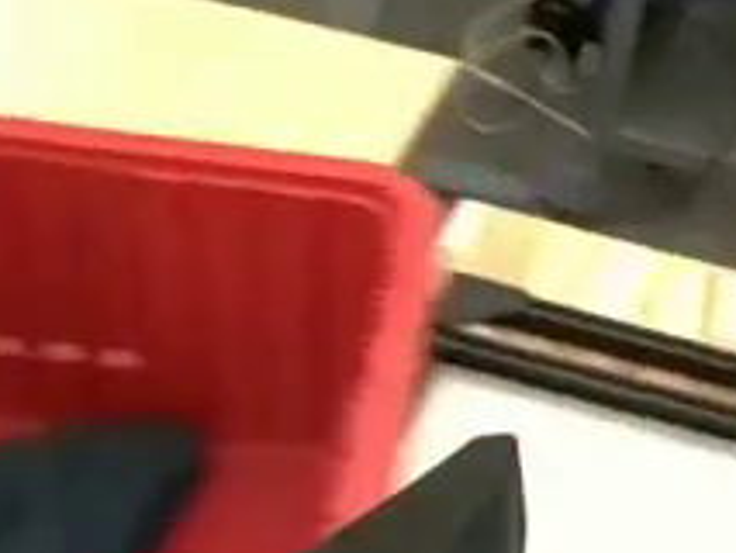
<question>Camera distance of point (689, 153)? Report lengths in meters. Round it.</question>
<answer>2.70</answer>
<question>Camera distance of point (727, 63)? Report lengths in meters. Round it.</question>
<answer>3.09</answer>
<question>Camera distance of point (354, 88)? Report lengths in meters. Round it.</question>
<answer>1.09</answer>
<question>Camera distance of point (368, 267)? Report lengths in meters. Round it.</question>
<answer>0.60</answer>
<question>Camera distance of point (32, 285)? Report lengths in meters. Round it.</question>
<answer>0.65</answer>
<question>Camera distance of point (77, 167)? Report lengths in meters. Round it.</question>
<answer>0.60</answer>
